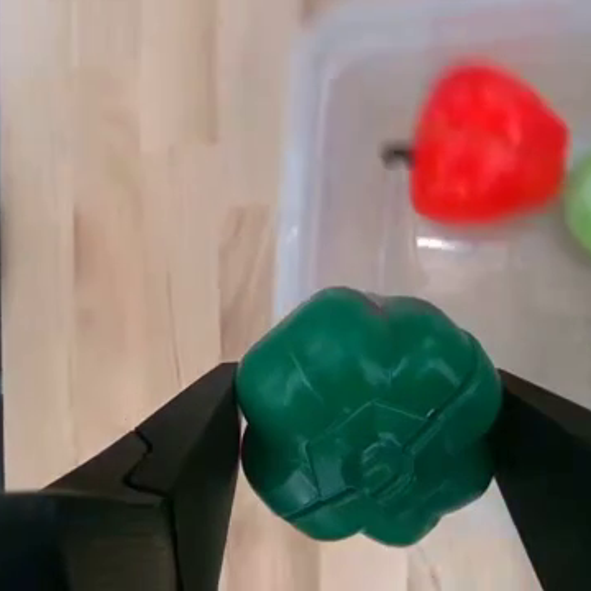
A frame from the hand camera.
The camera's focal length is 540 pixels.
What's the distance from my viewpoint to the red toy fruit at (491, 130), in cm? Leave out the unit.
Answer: 17.8
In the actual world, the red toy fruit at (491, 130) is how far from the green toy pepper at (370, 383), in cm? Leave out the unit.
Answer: 12.7
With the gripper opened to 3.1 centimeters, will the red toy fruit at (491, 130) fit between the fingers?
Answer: no
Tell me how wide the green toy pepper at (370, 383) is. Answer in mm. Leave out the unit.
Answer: 42
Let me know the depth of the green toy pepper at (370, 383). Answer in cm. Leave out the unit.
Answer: 8.6
